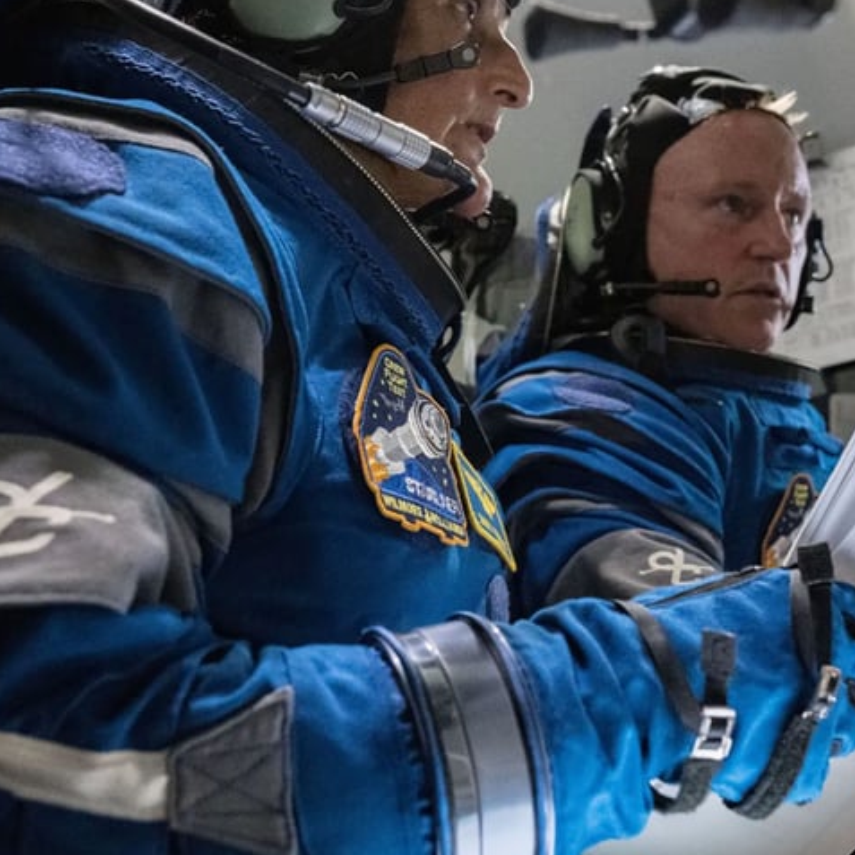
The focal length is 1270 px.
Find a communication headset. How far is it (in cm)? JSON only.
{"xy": [621, 203], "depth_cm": 109.4}
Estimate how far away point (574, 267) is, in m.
1.13
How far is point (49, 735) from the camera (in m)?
0.43
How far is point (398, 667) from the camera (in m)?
0.49
